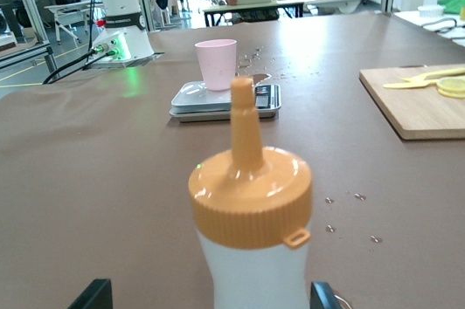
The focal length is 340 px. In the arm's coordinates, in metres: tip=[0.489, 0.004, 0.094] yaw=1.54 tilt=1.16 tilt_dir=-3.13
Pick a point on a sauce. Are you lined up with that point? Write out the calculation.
Sauce: pixel (251, 208)
Going straight down, the gripper lands at: (214, 288)
Error right in the picture ~ 0.021 m
Error up in the picture ~ -0.013 m, after correcting for the viewing angle (in raw pixels, the point is above the landing spot)
Picture right, in the arm's axes = (cos(yaw), sin(yaw)) = (cos(1.54), sin(1.54)) = (0.031, 1.000)
Picture up, in the arm's axes = (-sin(yaw), cos(yaw)) = (-1.000, 0.031)
Move = error right * picture right + error up * picture up = 0.021 * (0.031, 1.000) + (-0.013) * (-1.000, 0.031) = (0.014, 0.021) m
New position = tip + move = (0.489, 0.004) + (0.014, 0.021) = (0.503, 0.025) m
Distance to move = sqrt(0.014**2 + 0.021**2) = 0.025 m
Lined up (within 0.02 m)? 0.025 >= 0.02, so no
